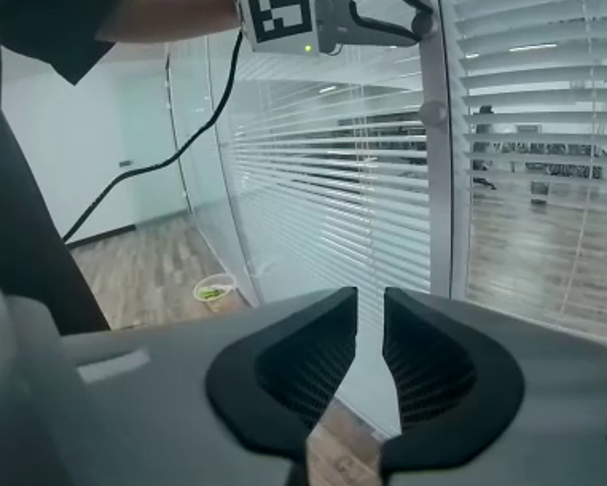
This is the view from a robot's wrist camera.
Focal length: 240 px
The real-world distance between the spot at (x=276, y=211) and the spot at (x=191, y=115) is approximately 1136mm.
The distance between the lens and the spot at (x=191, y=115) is 1366mm.
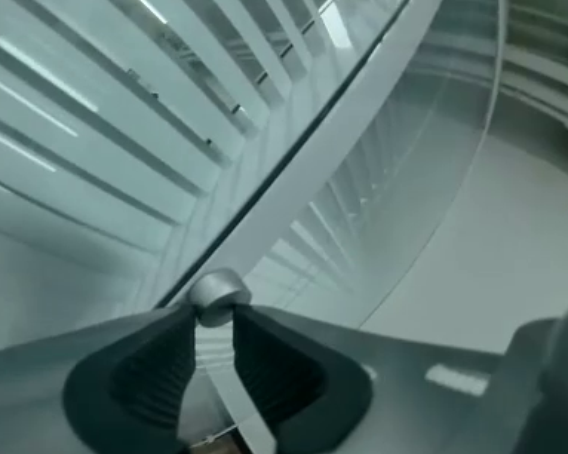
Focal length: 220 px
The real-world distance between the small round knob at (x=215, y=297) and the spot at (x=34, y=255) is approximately 105mm.
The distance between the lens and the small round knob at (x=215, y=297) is 109mm.
